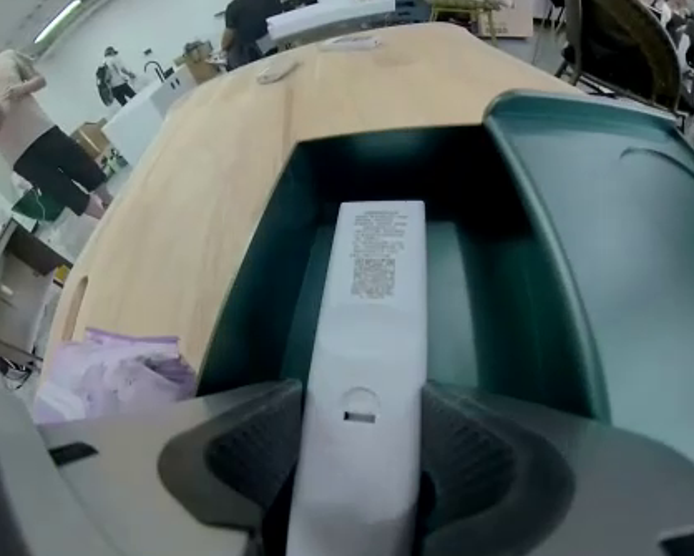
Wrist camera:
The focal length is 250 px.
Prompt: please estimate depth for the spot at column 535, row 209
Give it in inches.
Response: About 3.2 inches.

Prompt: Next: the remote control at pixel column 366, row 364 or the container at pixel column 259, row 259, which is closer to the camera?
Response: The remote control.

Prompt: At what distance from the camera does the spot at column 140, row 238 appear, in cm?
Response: About 23.6 centimetres.

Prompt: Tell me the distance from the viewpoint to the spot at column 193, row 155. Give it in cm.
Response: About 29.8 centimetres.

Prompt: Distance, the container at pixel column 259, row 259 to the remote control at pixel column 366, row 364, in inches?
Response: About 2.8 inches.

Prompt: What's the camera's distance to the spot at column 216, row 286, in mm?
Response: About 180 millimetres.

